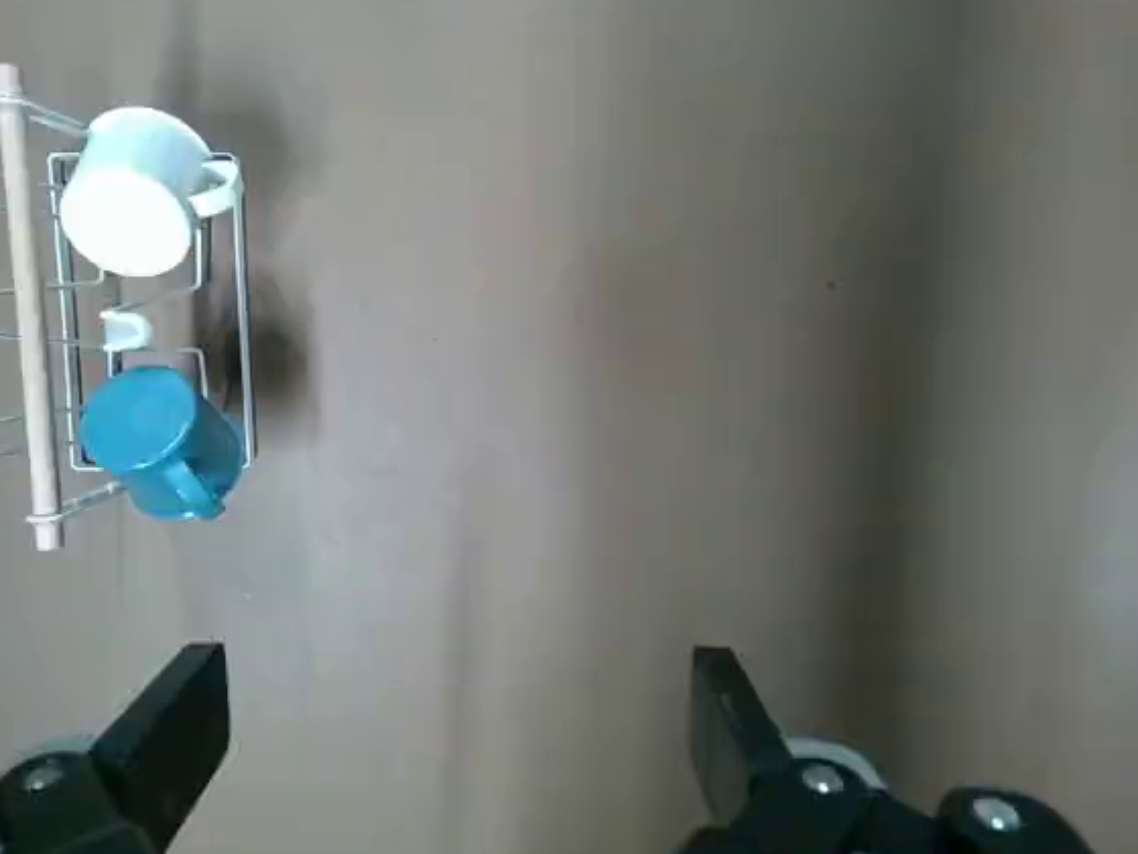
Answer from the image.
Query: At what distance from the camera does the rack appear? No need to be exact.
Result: 40 cm
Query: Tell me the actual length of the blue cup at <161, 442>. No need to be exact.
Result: 9 cm
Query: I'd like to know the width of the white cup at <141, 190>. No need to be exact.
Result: 9 cm
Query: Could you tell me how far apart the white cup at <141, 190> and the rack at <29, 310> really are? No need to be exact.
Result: 8 cm
